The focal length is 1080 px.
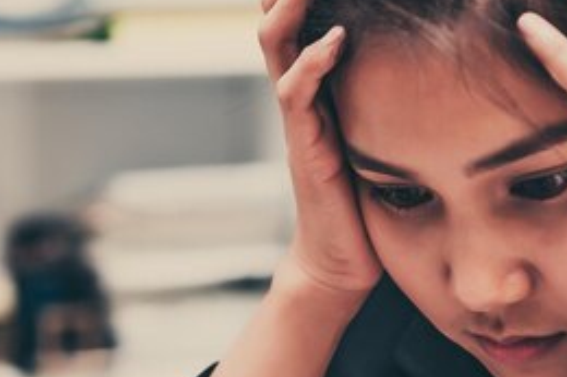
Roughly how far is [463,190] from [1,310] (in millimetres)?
1232

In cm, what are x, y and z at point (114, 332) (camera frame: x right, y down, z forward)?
(-27, 23, 168)

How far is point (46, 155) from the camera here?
6.13ft

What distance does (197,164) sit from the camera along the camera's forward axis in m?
1.97

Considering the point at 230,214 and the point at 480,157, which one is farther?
the point at 230,214

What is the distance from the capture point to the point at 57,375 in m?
1.64

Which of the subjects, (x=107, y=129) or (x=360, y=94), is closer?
(x=360, y=94)

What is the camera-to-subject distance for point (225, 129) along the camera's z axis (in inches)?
77.8

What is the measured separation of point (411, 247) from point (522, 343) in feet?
0.29

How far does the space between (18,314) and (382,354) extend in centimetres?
93

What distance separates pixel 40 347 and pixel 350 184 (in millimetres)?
1056

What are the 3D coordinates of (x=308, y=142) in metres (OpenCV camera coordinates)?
(0.02, -0.03, 0.68)

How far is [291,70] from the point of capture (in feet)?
2.12

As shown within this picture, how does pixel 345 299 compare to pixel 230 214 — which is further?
pixel 230 214

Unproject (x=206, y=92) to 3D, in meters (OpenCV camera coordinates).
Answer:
(-0.14, -0.17, 1.96)

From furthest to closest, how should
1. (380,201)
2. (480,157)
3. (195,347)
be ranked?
(195,347) → (380,201) → (480,157)

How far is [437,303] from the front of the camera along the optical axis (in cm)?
66

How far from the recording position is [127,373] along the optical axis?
64.3 inches

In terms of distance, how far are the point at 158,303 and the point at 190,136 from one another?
0.37m

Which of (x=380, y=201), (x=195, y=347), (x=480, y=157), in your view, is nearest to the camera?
(x=480, y=157)

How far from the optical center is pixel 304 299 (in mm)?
744

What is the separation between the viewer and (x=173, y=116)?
1937 millimetres

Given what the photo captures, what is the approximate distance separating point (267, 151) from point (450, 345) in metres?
1.09
